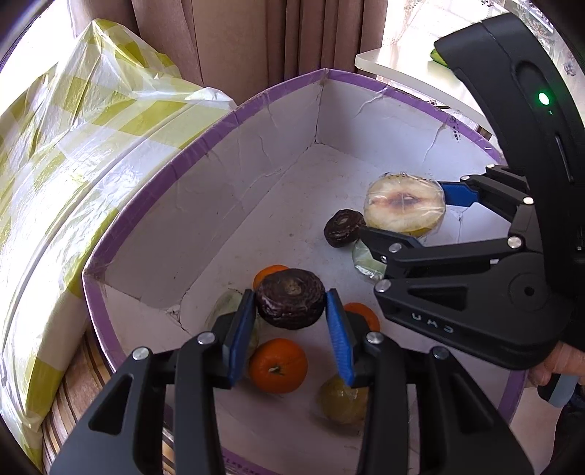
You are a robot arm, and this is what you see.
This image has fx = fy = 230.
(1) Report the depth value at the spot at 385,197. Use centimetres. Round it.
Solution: 15 centimetres
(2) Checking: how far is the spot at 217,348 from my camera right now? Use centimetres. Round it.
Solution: 7 centimetres
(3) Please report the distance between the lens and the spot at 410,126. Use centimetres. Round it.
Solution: 22 centimetres
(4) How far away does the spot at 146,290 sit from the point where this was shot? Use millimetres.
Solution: 138 millimetres
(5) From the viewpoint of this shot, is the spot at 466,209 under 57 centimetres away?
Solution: Yep
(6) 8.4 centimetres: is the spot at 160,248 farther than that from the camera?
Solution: Yep
